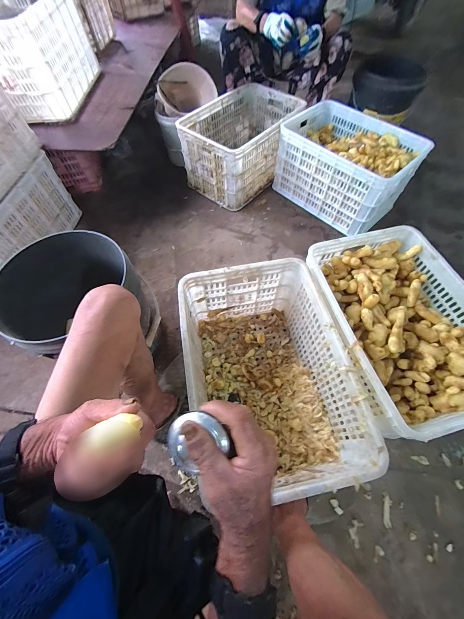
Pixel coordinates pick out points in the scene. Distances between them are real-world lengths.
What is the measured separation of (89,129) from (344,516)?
66.02 inches

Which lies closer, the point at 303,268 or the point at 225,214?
the point at 303,268

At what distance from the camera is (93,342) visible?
40.3 cm

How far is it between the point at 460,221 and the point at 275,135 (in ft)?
3.267

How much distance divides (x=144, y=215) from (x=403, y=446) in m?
1.358

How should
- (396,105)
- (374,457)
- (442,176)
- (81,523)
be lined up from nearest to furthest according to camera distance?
(81,523) → (374,457) → (396,105) → (442,176)

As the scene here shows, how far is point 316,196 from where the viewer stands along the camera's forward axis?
3.751 feet

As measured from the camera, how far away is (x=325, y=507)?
0.620 m

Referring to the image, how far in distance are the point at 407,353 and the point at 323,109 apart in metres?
1.197

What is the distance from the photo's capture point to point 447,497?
0.678 metres

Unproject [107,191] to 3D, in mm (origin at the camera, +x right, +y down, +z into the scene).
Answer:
(-652, -618, 1302)

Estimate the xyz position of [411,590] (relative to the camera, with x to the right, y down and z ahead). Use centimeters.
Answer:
(42.3, 66.3, 58.5)

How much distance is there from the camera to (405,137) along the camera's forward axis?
1.082 meters

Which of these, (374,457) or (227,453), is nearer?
(227,453)

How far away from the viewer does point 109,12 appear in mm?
1454

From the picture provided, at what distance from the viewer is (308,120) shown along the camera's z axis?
1197 mm

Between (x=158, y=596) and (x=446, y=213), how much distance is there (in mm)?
1702

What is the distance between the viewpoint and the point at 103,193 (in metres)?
1.295

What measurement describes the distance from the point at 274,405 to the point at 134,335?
1.588 ft

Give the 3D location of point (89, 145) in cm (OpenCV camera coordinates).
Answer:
(-58.7, -67.3, 101.9)

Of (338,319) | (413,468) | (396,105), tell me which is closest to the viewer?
(338,319)

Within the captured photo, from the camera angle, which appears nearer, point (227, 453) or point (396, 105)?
point (227, 453)

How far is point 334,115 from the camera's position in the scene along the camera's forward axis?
119.6cm
